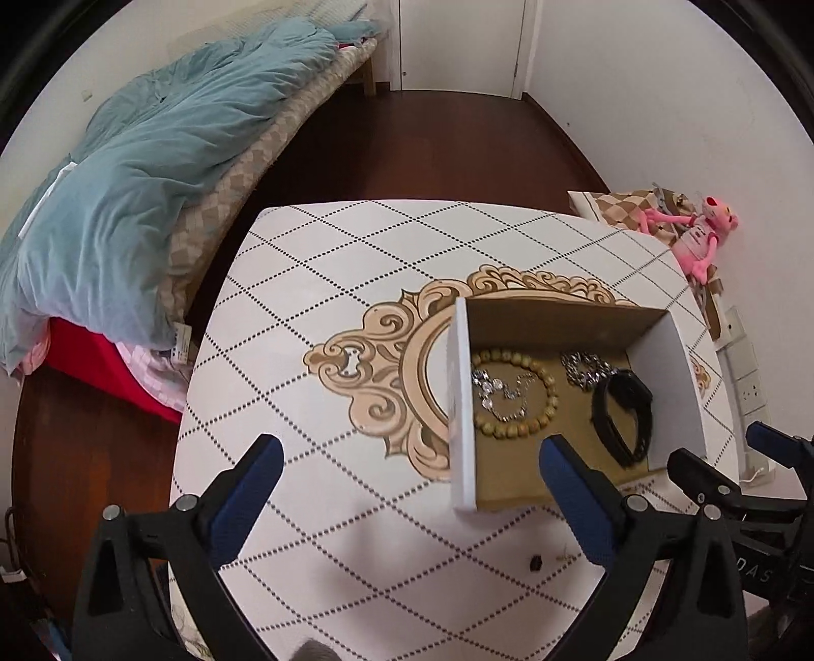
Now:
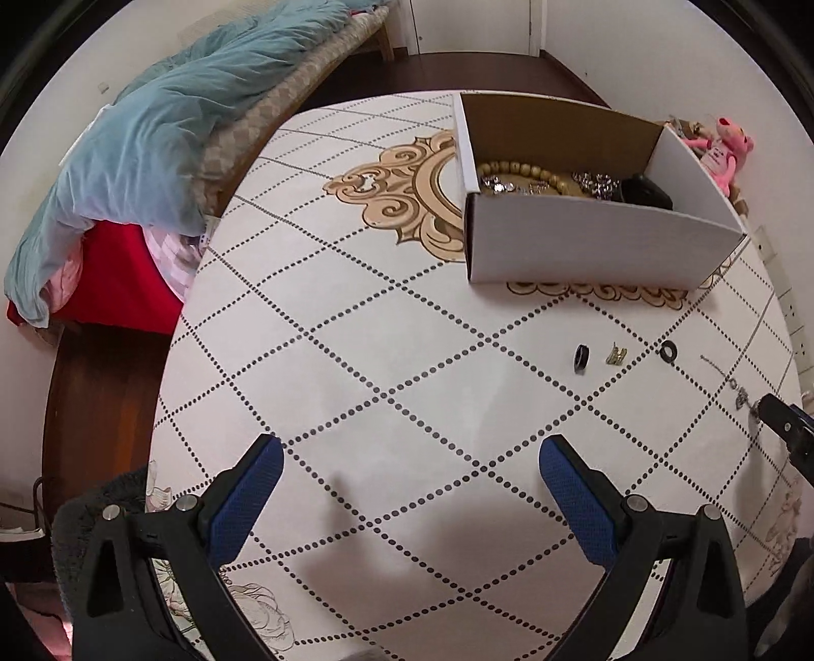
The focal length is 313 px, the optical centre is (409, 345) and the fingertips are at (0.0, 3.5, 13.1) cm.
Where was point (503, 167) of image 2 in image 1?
[494, 356]
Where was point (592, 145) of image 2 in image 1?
[584, 328]
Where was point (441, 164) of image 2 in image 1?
[430, 343]
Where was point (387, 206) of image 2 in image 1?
[373, 403]
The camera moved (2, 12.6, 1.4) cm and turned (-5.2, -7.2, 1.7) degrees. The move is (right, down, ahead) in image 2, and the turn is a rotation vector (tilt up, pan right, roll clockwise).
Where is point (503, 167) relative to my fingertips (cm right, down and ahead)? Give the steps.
Same point in image 1: (494, 356)
Lens distortion: too large to triangulate
Estimated depth: about 21.0 cm
Right of the camera: about 7.5 cm
Down from the camera: about -14.1 cm
Offset = (right, down, depth) - fingertips = (7.5, -14.1, 21.0) - (0.0, 3.5, 13.1) = (7.5, -17.6, 7.9) cm
If I closed now, would that point be between the fingertips? no
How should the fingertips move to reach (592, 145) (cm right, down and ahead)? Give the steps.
Same point in image 1: (584, 328)
Lens distortion: too large to triangulate
Estimated depth: about 17.8 cm
Right of the camera: about 14.5 cm
Down from the camera: about -15.9 cm
Offset = (right, down, depth) - fingertips = (14.5, -15.9, 17.8) - (0.0, 3.5, 13.1) = (14.5, -19.4, 4.7) cm
If I closed now, would that point be between the fingertips? no
